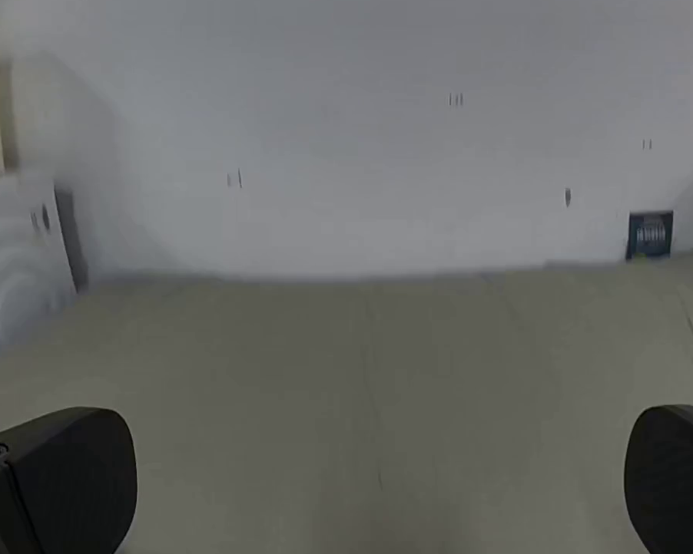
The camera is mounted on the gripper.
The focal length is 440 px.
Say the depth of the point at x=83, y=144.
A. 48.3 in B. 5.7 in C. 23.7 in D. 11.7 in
A

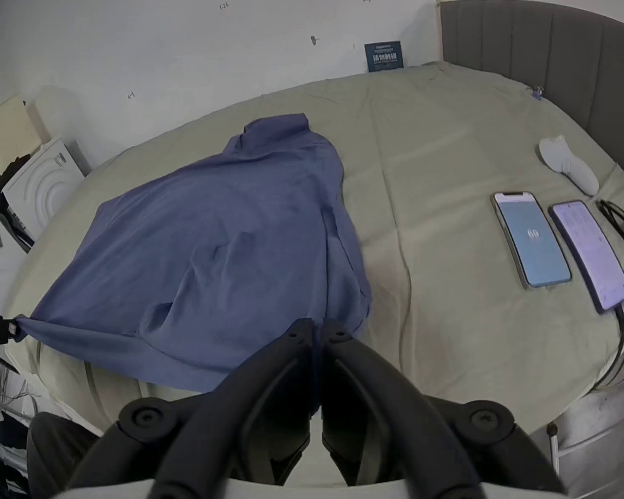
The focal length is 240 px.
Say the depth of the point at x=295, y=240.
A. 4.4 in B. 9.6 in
B

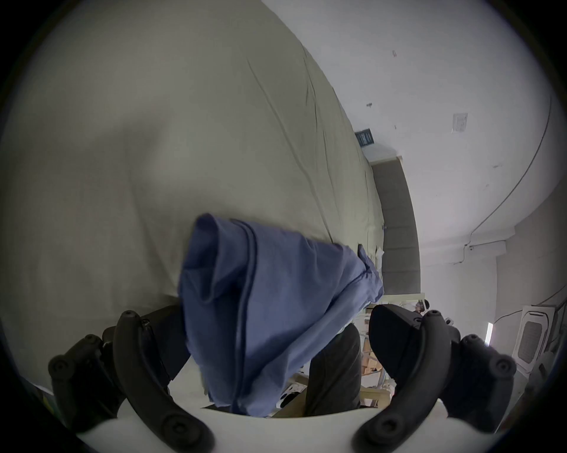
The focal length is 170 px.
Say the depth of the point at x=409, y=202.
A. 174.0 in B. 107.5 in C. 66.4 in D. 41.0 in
D

